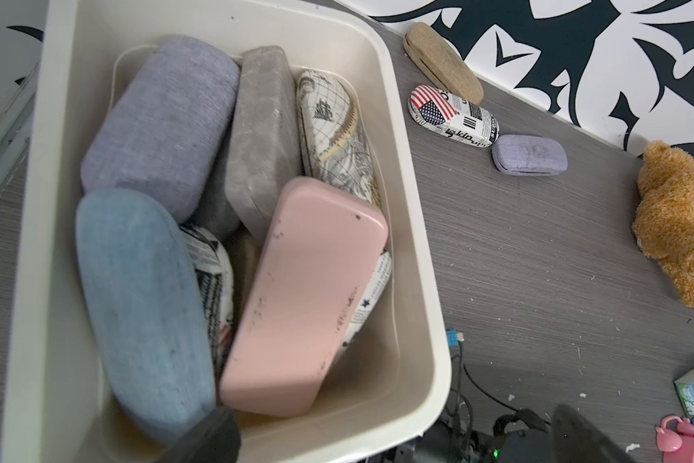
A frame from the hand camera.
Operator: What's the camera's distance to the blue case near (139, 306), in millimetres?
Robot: 147mm
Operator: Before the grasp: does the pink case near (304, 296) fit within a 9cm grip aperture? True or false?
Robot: True
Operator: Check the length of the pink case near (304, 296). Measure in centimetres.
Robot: 13.3cm
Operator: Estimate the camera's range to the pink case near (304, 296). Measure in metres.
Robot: 0.185m
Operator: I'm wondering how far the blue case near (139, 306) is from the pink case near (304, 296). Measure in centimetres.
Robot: 7.6cm
